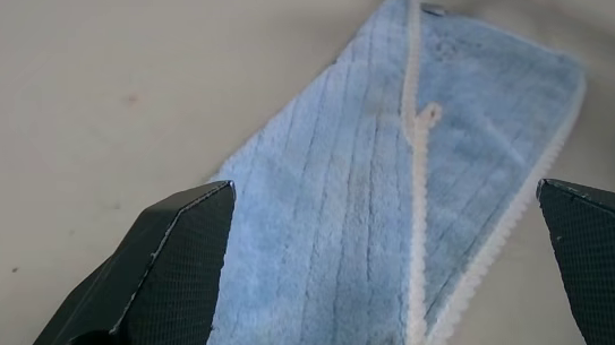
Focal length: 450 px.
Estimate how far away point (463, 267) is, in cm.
18.4
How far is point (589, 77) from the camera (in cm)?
31.7
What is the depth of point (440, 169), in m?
0.223
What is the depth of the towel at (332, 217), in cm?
20.1
